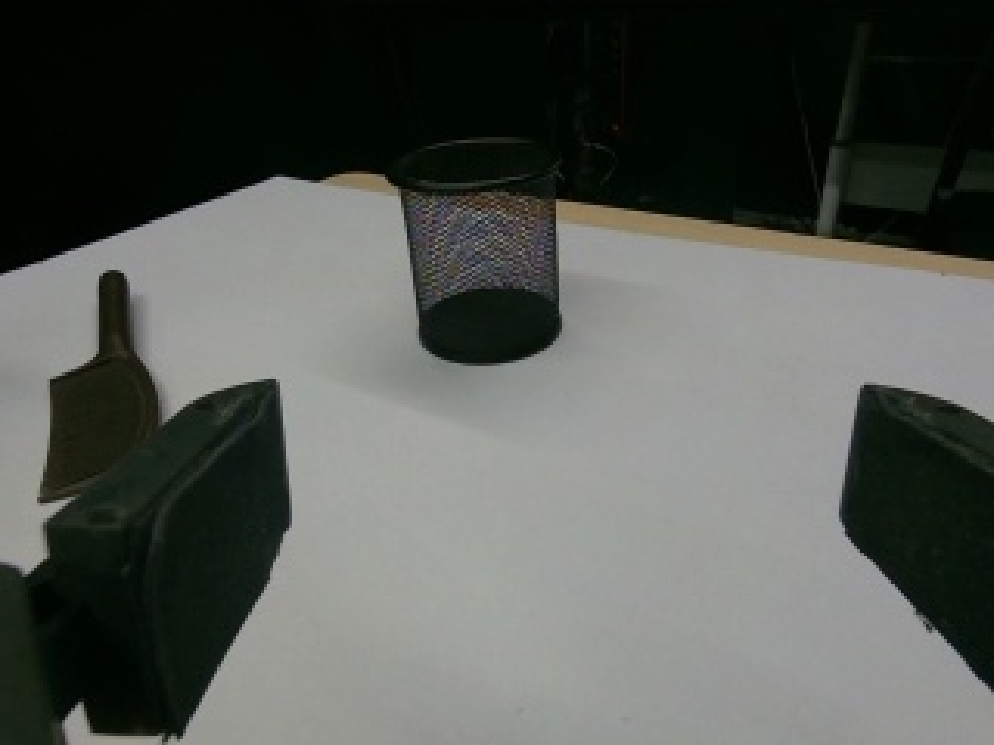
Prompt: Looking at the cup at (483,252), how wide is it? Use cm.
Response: 7.7 cm

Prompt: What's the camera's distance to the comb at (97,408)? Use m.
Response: 0.342 m

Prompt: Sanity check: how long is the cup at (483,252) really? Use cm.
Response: 12.6 cm

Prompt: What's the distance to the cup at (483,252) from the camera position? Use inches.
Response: 12.9 in

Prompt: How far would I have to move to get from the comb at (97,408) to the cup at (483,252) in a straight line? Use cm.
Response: 21.1 cm

